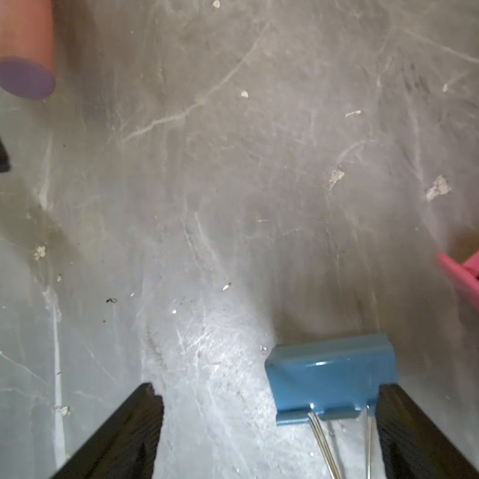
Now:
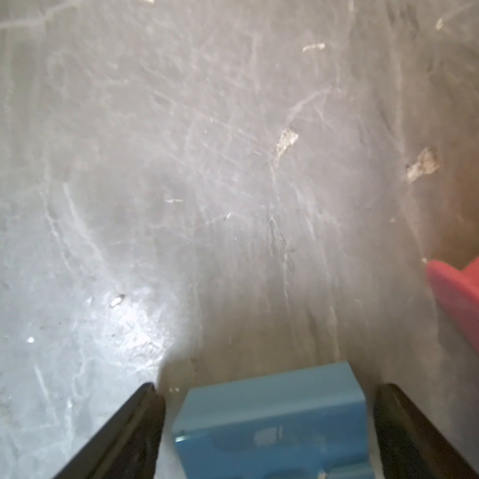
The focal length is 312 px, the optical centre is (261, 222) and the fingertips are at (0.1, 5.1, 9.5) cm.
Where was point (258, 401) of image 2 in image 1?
[320, 353]
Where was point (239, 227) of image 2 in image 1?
[305, 237]
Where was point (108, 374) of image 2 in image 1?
[221, 336]
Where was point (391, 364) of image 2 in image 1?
[421, 337]
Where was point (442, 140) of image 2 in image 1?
[452, 169]
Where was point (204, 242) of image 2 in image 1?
[281, 247]
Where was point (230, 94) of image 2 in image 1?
[297, 149]
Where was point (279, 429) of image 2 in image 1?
[336, 375]
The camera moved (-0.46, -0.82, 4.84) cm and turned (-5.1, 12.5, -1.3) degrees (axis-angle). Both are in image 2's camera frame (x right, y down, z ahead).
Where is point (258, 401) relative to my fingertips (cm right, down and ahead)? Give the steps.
Same point in image 1: (320, 353)
Lens distortion: small
With the camera's turn undone = (320, 353) rotated by (5.1, -12.5, 1.3) degrees = (248, 320)
Parallax in y = 320 - 401 = -81 px
Pixels from centre = 320 - 222 = 98 px
Depth = (focal length * move down - pixels from centre * move ahead) / parallax = (312 * (-0.82) - 98 * 4.84) / (-81) = (-255.84 - 474.32) / (-81) = -730.16 / (-81) = 9.0 cm
Right of the camera ~ -0.1 cm
Down from the camera ~ 4.8 cm
From the fingertips = (right, down, depth) - fingertips = (-0.1, 4.8, 9.0) - (0.1, 5.1, 9.5) = (-0.2, -0.3, -0.5) cm
Between the fingers? yes
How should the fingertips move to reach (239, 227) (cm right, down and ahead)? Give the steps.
Same point in image 1: (305, 237)
Lens distortion: small
With the camera's turn undone = (305, 237) rotated by (5.1, -12.5, 1.3) degrees = (237, 209)
Parallax in y = 209 - 227 = -18 px
Pixels from centre = 209 - 222 = -13 px
Depth = (focal length * move down - pixels from centre * move ahead) / parallax = (312 * (-0.82) - (-13) * 4.84) / (-18) = (-255.84 - (-62.92)) / (-18) = -192.92 / (-18) = 10.7 cm
Right of the camera = (x - centre x) * depth / focal length = (239 - 261) * 10.7 / 312 = -0.8 cm
Down from the camera = (y - centre y) * depth / focal length = (227 - 222) * 10.7 / 312 = 0.2 cm
From the fingertips = (right, down, depth) - fingertips = (-0.8, 0.2, 10.7) - (0.1, 5.1, 9.5) = (-0.9, -4.9, 1.2) cm
Between the fingers? no
